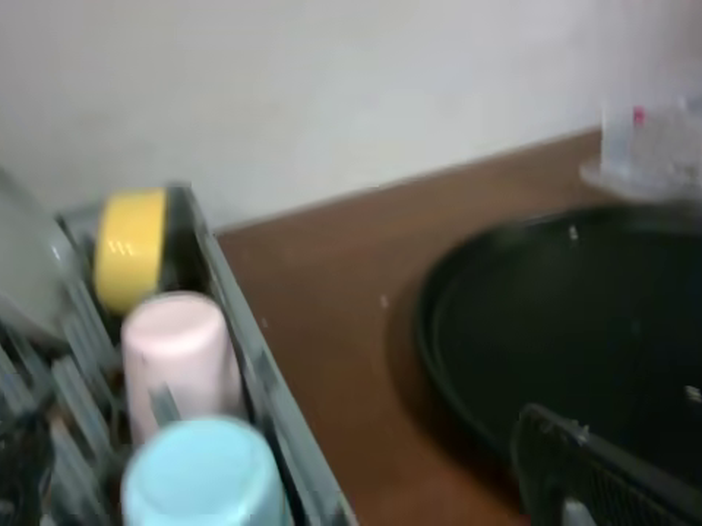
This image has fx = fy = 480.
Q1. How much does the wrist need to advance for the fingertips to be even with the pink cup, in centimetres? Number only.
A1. 12.9

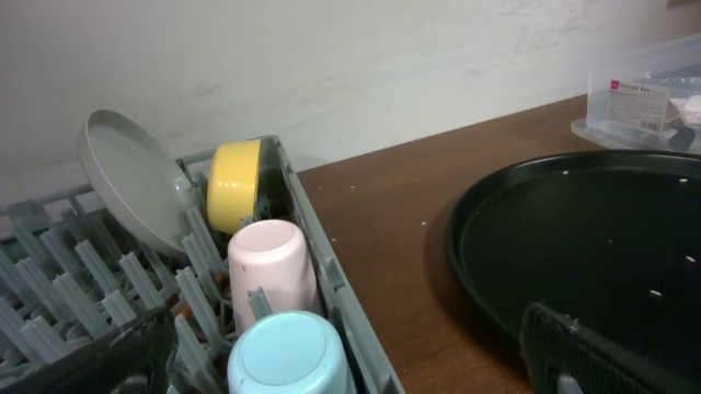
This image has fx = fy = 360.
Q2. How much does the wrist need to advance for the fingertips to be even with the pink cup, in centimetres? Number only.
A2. 13.1

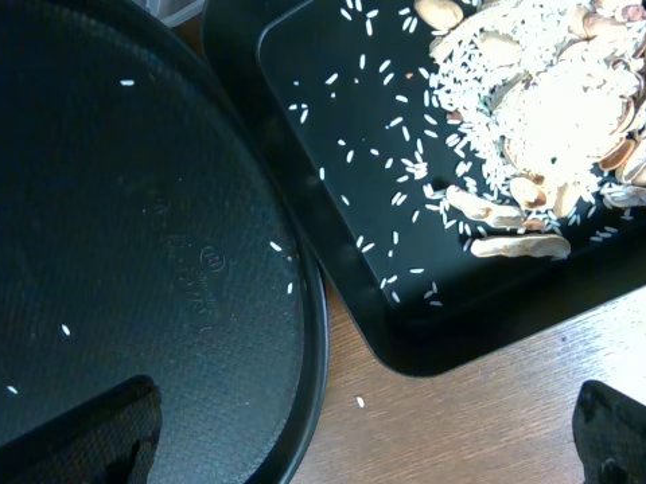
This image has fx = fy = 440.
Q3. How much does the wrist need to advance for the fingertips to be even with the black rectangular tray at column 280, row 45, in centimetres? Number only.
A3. 15.4

